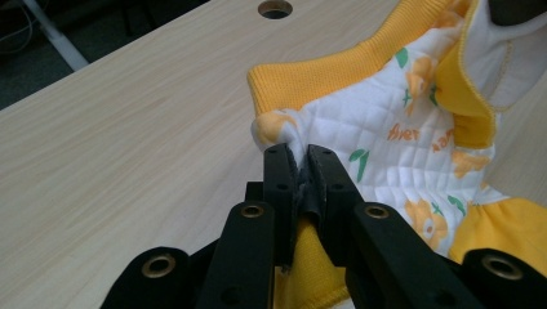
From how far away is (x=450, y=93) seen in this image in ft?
0.44

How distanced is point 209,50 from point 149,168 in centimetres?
17.5

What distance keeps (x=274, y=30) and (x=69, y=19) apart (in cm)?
162.2

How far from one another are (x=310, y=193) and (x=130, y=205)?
21.1cm

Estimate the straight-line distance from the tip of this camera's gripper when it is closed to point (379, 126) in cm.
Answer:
4.5

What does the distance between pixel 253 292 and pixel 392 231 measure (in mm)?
34

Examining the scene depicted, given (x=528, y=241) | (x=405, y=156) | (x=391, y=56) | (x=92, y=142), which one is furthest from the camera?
(x=92, y=142)

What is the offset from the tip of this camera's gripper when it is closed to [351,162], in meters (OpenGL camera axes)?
(0.024, 0.004, -0.009)

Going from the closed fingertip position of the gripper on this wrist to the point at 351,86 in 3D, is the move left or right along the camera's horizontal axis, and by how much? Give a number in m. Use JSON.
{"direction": "right", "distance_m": 0.024}

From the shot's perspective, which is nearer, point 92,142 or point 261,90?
point 261,90

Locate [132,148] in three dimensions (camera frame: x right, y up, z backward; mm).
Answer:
(-141, 6, -278)

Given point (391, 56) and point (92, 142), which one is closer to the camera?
point (391, 56)

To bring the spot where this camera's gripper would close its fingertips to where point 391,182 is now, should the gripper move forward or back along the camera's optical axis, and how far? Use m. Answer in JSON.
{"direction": "forward", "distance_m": 0.035}

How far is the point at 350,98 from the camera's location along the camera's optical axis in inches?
4.60

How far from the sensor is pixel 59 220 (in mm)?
239

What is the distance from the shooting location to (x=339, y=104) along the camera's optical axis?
0.375ft

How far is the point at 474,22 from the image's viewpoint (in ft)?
0.37

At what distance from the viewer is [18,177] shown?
10.31 inches

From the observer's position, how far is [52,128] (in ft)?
0.96

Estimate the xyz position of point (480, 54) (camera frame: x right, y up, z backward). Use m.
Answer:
(0.091, 0.044, -0.122)

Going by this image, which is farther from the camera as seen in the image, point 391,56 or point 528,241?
point 528,241

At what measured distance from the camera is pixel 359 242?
66 millimetres

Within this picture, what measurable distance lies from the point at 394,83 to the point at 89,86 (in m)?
0.34

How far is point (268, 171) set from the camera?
85 millimetres

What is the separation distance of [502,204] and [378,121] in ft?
0.62

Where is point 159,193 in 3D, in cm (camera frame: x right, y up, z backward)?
(-10.3, -3.5, -25.3)

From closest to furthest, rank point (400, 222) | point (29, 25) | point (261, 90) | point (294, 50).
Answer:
point (400, 222) → point (261, 90) → point (294, 50) → point (29, 25)
